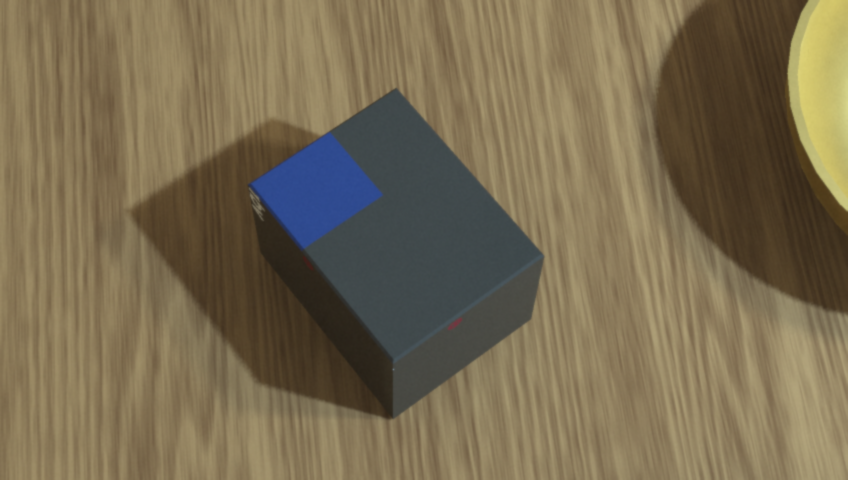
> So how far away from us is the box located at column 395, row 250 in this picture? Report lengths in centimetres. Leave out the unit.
42.9
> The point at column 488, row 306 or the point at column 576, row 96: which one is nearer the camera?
point at column 488, row 306
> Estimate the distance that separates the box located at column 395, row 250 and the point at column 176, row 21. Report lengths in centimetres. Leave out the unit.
14.0
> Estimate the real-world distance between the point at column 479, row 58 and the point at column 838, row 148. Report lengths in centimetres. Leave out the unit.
12.1
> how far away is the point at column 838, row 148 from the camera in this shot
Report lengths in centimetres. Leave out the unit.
49.1
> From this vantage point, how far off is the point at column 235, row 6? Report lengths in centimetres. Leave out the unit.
52.1
